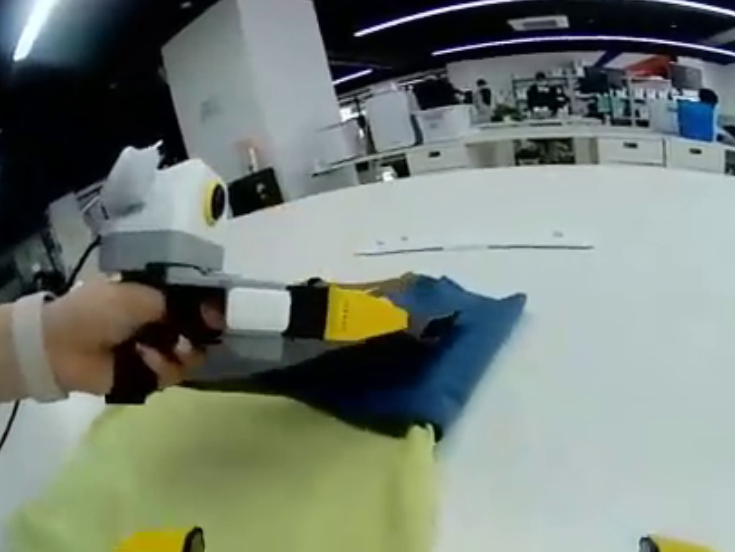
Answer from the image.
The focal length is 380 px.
camera to the point at [306, 341] distance pls
Give it in mm.
194mm
The point at [334, 303] closer than the point at [196, 151]? Write 1 for yes and 0 for no.
1
Of the point at [337, 181] and the point at [203, 323], which is a longer way from the camera?
The point at [337, 181]
